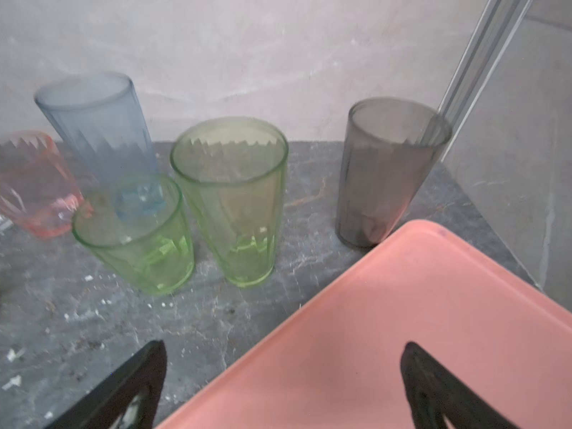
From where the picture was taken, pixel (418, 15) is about 35.1 cm away.
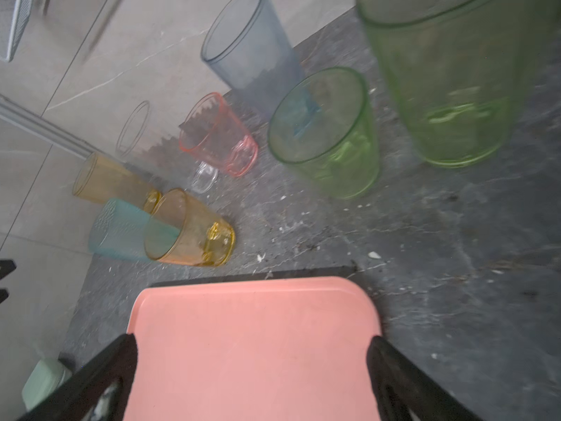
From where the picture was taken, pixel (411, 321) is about 18.9 cm away.
